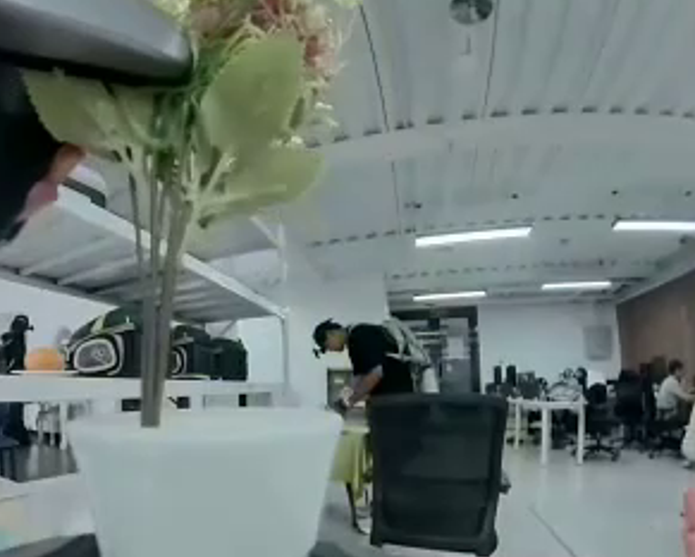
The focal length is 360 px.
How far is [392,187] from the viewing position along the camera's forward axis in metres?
3.795

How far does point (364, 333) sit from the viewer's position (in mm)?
2559

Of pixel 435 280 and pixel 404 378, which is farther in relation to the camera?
pixel 435 280

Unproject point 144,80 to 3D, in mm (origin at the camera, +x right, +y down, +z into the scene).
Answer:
(-67, -77, 116)

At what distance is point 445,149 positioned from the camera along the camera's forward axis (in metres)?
2.989

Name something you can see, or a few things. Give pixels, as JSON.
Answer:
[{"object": "vase", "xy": [204, 553]}]

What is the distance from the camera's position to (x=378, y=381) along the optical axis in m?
2.432

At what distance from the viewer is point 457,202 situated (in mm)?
4179

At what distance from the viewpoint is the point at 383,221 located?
4.500m

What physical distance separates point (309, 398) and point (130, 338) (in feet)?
15.227

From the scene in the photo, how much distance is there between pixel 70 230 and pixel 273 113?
951mm

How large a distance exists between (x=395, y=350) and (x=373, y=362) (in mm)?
162

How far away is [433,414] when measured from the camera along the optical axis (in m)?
1.259

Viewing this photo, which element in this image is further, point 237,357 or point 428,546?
point 237,357

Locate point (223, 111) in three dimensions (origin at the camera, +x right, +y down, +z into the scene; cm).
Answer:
(-3.7, -5.7, 11.4)

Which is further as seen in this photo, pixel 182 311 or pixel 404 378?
pixel 404 378

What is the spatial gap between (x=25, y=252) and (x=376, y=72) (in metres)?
2.288

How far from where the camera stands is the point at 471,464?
1227mm
